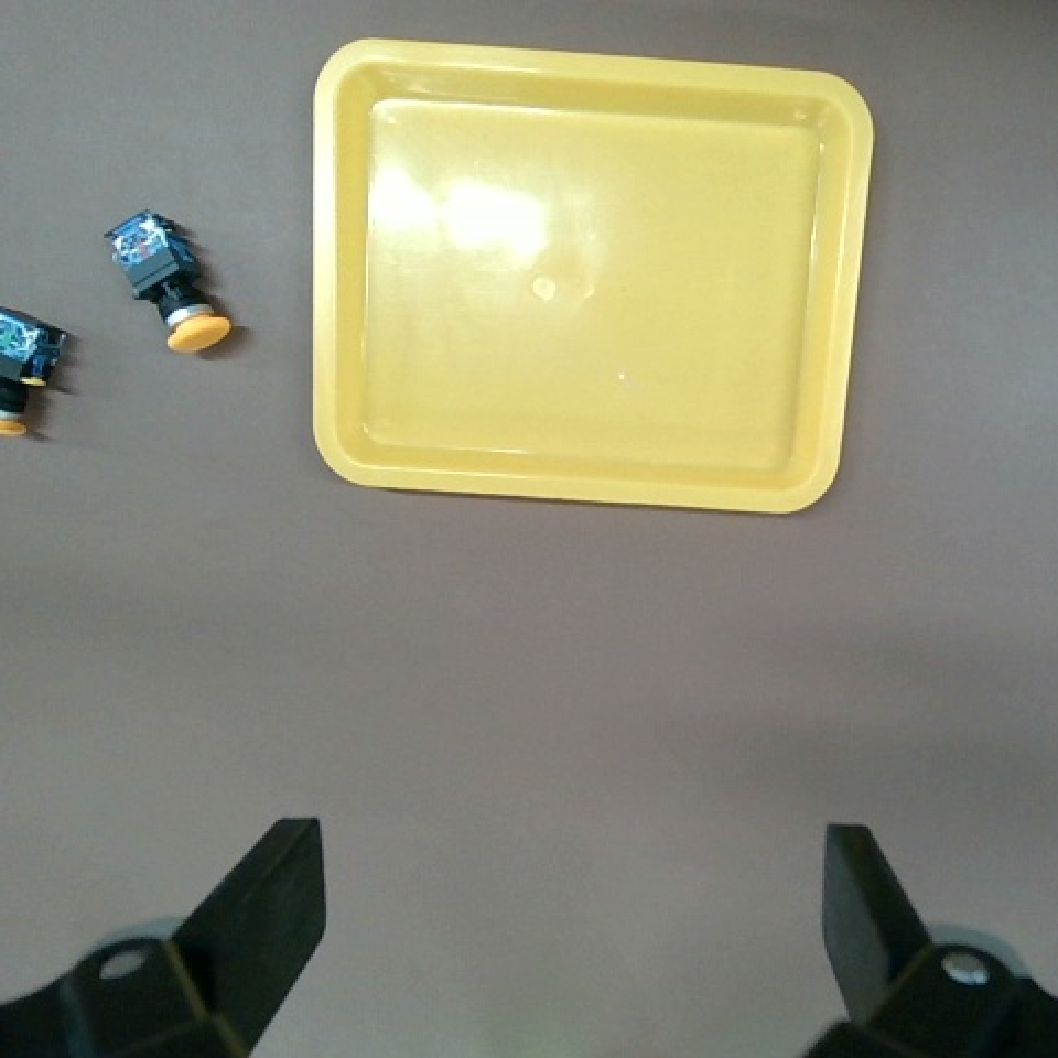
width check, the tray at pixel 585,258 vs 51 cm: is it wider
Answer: no
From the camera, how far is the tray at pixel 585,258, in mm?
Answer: 545 mm
